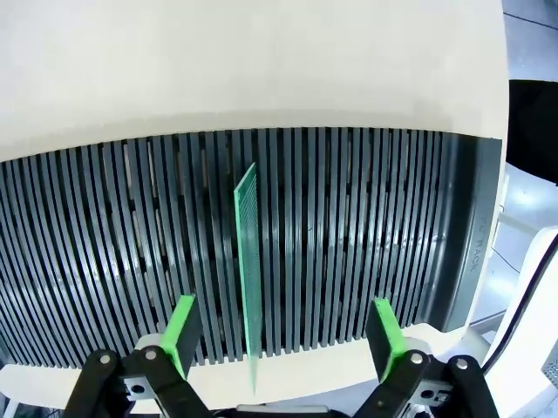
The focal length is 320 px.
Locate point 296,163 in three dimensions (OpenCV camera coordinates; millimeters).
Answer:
(11, -34, 195)

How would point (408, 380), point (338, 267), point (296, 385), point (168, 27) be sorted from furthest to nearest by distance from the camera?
point (296, 385) > point (338, 267) > point (168, 27) > point (408, 380)

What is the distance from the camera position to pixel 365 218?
221mm

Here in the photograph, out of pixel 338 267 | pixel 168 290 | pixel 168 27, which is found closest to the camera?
pixel 168 27

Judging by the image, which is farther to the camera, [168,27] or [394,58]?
[394,58]

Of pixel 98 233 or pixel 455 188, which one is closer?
pixel 98 233

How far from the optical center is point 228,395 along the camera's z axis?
0.899 ft

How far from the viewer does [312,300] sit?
0.233 metres

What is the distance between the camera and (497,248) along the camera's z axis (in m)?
1.525

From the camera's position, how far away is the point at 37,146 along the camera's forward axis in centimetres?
17.0

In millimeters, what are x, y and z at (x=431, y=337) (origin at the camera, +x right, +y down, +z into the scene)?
(179, 140, 316)

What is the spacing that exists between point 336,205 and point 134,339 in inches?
7.16

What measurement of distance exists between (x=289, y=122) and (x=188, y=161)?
7.4 cm

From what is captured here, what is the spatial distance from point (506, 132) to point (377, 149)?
0.177m

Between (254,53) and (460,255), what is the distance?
223 mm

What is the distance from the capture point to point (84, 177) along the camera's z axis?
17.2 cm

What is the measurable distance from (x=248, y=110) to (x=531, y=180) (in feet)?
6.676

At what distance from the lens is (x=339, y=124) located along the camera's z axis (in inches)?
8.48

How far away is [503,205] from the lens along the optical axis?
146.7 centimetres

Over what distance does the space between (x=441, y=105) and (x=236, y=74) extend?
0.170 m

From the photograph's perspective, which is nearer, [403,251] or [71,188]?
[71,188]

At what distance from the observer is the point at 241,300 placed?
0.724ft

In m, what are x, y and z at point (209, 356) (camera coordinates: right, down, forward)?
(-0.055, 0.112, 0.230)
